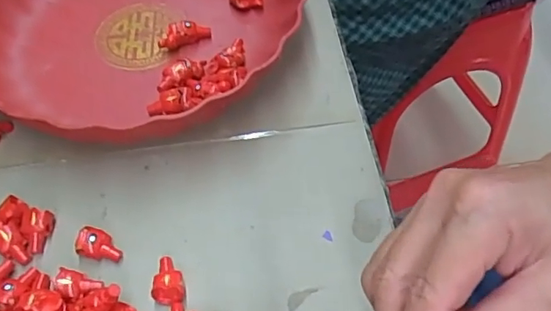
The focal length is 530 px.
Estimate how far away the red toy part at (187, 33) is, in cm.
38.9
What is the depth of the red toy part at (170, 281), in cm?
29.0
